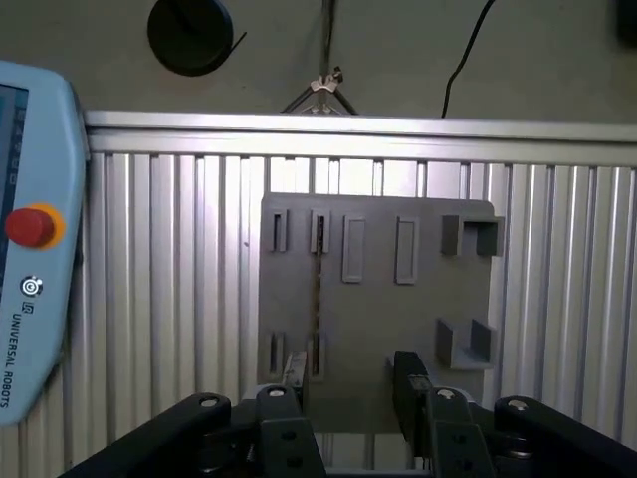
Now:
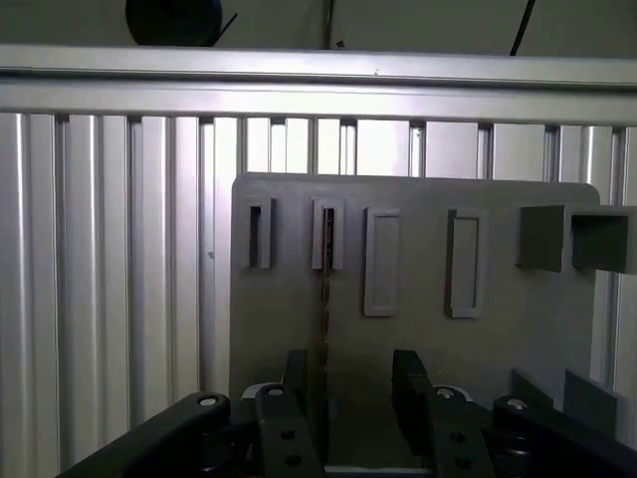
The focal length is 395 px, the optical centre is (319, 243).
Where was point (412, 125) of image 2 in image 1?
[376, 161]
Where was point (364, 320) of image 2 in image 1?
[343, 284]
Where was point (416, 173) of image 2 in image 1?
[377, 193]
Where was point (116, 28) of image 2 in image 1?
[139, 43]
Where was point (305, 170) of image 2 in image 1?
[307, 191]
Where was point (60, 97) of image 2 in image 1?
[153, 143]
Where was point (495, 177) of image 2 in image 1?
[428, 196]
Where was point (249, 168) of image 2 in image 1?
[271, 189]
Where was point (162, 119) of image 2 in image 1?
[217, 158]
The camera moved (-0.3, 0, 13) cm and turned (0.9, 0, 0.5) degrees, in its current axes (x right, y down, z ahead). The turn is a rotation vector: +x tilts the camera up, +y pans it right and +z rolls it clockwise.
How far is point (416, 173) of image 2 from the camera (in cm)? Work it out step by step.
Same point in image 1: (377, 193)
Lens distortion: small
Without the rotation = (377, 193) rotated by (-0.9, 0, -0.5) degrees = (376, 199)
Disparity in x = 376 − 416 = -40 px
Pixels from centre = 376 − 319 = 57 px
Depth = (focal length × move right − pixels from centre × move ahead) ÷ disparity = (395 × (-0.3) − 57 × 13) ÷ (-40) = (-118.5 − 741) ÷ (-40) = -859.5 ÷ (-40) = 21.5 cm
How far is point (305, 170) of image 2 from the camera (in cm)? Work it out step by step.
Same point in image 1: (307, 191)
Lens distortion: small
Without the rotation = (307, 191) rotated by (-0.9, 0, -0.5) degrees = (307, 197)
Disparity in y = 197 − 170 = 27 px
Pixels from centre = 197 − 243 = -46 px
Depth = (focal length × move down − pixels from centre × move ahead) ÷ disparity = (395 × 0 − (-46) × 13) ÷ 27 = (0 − (-598)) ÷ 27 = 598 ÷ 27 = 22.1 cm
